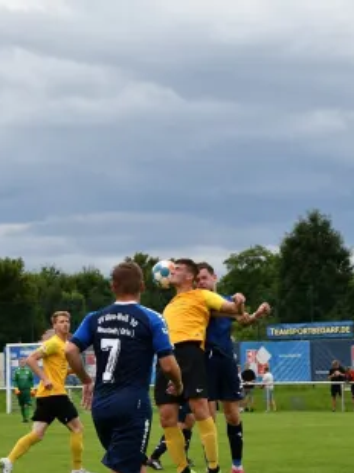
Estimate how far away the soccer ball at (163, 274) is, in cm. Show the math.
Opposite edges: (162, 259), (162, 287)
Physical span ≈ 26.3 cm
Span in the image = 287 - 259 = 28 px
Focal length ≈ 1270 px
Depth = focal length × physical span / span in the image = 1270 × 26.3 / 28 = 1192.9 cm
